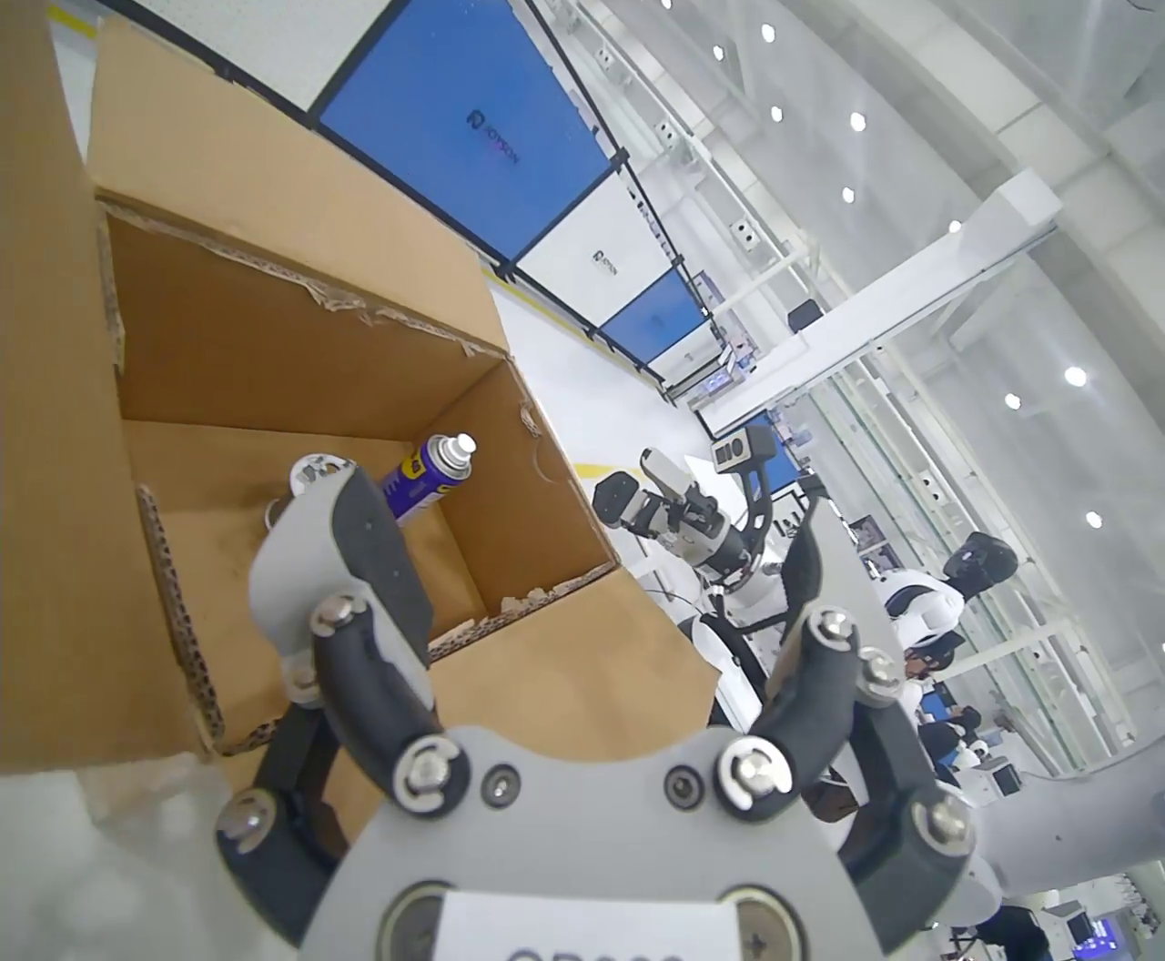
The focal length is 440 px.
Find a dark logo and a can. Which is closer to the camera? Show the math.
Dark logo: at (475, 118), depth ≈ 214.5 cm
Can: at (439, 465), depth ≈ 34.7 cm
Depths: 34.7 < 214.5
Closer to the camera: can
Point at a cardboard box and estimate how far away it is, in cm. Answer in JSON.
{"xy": [277, 308], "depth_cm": 25.8}
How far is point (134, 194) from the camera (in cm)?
17.3
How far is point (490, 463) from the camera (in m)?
0.426
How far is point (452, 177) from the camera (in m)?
2.385
